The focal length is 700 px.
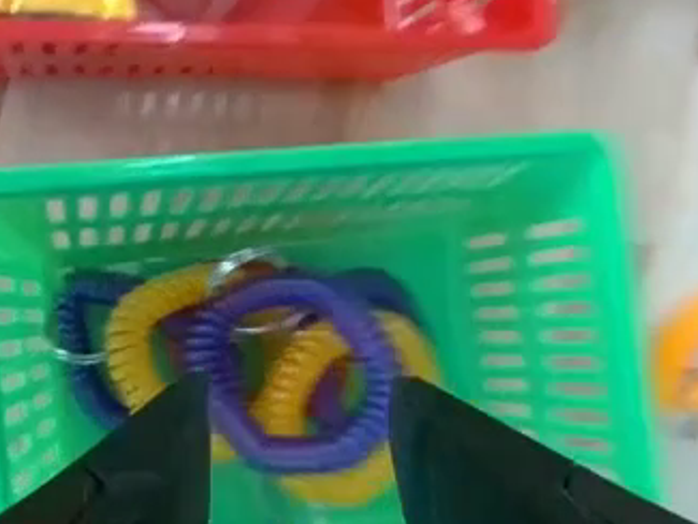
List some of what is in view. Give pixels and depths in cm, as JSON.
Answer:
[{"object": "green basket", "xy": [520, 379], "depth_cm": 20.5}]

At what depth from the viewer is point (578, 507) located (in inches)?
2.69

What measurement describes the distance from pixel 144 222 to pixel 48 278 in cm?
3.4

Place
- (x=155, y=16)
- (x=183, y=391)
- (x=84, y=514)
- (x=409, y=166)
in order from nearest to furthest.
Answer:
(x=84, y=514)
(x=183, y=391)
(x=409, y=166)
(x=155, y=16)

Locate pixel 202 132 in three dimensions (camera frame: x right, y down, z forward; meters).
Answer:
(-0.043, -0.038, 0.201)

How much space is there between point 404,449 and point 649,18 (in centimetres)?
21.9

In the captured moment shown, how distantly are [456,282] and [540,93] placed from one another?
72 mm

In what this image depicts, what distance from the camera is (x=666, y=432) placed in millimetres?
248

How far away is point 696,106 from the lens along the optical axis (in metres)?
0.267

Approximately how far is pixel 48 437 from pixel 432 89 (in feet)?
0.510

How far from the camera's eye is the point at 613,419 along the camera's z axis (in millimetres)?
180

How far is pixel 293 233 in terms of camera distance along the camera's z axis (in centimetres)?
19.5

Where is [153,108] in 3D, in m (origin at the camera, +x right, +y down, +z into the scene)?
(-0.056, -0.044, 0.196)

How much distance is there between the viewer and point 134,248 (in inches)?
7.05

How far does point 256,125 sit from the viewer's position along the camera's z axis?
20.7 cm

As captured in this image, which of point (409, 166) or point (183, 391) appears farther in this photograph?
point (409, 166)

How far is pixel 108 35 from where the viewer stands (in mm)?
138

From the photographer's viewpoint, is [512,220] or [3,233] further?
[512,220]
